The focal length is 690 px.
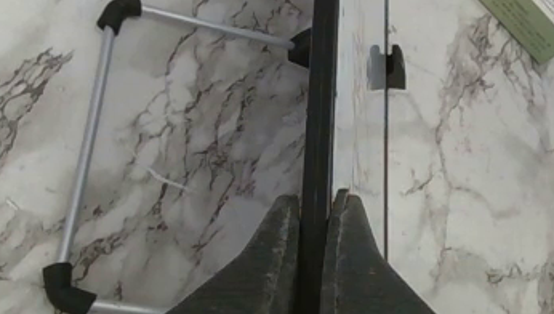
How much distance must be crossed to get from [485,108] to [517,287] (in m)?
0.121

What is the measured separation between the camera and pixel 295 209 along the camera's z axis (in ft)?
0.441

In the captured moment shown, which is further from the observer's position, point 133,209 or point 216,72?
point 216,72

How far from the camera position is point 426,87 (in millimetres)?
435

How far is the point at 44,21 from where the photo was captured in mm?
335

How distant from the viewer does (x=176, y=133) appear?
1.124 ft

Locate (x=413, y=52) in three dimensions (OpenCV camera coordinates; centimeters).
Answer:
(9.0, -6.8, 44.3)

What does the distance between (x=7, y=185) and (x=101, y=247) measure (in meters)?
0.046

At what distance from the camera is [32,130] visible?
313 mm

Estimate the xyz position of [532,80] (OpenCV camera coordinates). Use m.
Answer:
(0.187, -0.056, 0.489)

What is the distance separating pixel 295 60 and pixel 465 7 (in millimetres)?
165

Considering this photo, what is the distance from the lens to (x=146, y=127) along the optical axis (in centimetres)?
33.7

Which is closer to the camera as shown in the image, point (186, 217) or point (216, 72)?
point (186, 217)

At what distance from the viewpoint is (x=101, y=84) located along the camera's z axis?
0.334 metres

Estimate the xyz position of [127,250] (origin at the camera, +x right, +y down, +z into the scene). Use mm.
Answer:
(-63, 40, 310)

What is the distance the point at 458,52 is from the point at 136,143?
0.239 m

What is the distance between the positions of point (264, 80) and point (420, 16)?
0.142m

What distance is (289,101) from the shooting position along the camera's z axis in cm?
38.0

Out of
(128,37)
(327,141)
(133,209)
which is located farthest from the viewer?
(128,37)

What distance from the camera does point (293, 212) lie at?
0.133 meters

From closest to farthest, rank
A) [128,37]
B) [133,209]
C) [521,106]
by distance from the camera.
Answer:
[133,209] < [128,37] < [521,106]

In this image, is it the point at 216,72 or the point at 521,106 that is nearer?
the point at 216,72

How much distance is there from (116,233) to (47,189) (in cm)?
3.4
